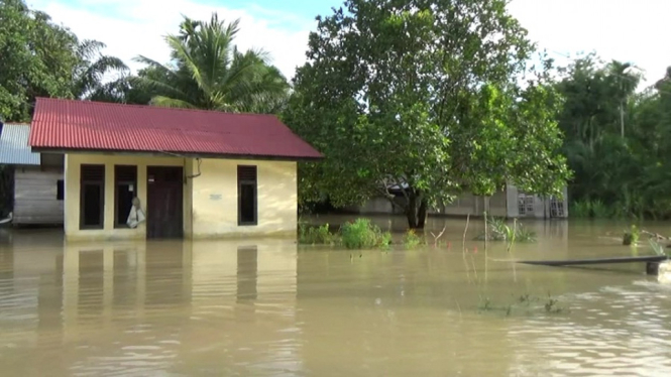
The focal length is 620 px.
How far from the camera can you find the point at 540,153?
66.8ft

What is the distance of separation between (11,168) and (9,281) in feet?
59.9

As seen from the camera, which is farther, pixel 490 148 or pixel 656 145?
pixel 656 145

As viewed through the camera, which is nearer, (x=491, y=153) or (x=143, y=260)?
(x=143, y=260)

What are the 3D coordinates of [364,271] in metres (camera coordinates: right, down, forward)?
(0.55, 1.56, 11.59)

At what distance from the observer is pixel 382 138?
61.6 feet

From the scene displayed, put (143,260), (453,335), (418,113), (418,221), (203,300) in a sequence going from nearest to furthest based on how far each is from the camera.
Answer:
(453,335) < (203,300) < (143,260) < (418,113) < (418,221)

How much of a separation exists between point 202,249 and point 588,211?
24.5m

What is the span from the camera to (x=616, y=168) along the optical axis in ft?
111

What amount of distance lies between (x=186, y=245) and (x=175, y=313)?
383 inches

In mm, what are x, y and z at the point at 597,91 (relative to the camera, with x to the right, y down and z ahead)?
(16051, -5957, 37938)

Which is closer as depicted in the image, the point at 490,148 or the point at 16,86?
the point at 490,148

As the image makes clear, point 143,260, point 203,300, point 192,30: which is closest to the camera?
point 203,300

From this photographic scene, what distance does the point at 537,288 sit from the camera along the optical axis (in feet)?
31.7

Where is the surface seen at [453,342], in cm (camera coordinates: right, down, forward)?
(121, 158, 636)

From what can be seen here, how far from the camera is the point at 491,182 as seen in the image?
20.2 m

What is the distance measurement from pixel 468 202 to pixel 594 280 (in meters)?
25.4

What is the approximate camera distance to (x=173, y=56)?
27562 mm

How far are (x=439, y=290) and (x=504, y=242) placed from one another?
850 cm

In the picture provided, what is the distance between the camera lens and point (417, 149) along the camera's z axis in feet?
61.0

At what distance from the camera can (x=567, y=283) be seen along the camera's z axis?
10.1 metres

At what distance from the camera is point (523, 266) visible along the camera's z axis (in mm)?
12289

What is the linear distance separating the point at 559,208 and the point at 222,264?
25.3 meters
